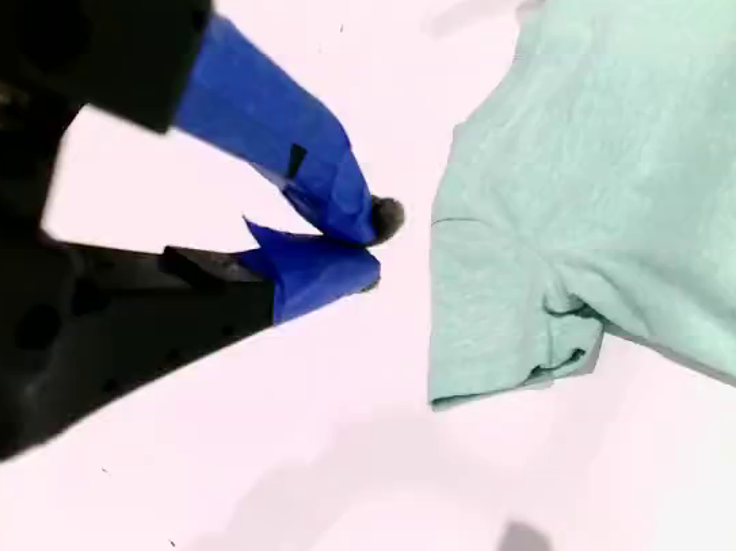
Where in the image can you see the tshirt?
[664, 172]

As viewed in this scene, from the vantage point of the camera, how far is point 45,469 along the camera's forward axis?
364 mm

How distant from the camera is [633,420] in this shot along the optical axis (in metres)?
0.156

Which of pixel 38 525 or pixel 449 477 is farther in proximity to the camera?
pixel 38 525

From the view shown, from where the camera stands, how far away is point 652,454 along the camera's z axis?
0.490 feet

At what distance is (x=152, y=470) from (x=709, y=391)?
0.253 meters

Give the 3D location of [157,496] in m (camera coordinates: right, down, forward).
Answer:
(-0.095, 0.112, 0.284)

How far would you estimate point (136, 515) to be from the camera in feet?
0.943

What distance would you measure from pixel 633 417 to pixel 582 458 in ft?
0.064

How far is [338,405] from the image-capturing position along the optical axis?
23.2 cm

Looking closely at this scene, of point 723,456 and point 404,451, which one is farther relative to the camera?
point 404,451

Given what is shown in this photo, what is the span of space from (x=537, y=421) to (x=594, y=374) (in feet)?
0.078

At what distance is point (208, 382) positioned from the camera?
11.65 inches

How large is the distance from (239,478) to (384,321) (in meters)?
0.096

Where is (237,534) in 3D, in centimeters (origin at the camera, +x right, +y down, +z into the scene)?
(-5.0, 11.2, 23.8)

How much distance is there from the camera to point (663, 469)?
0.480ft

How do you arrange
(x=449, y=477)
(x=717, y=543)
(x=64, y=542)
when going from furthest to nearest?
(x=64, y=542) > (x=449, y=477) > (x=717, y=543)

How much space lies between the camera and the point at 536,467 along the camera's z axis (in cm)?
16.8
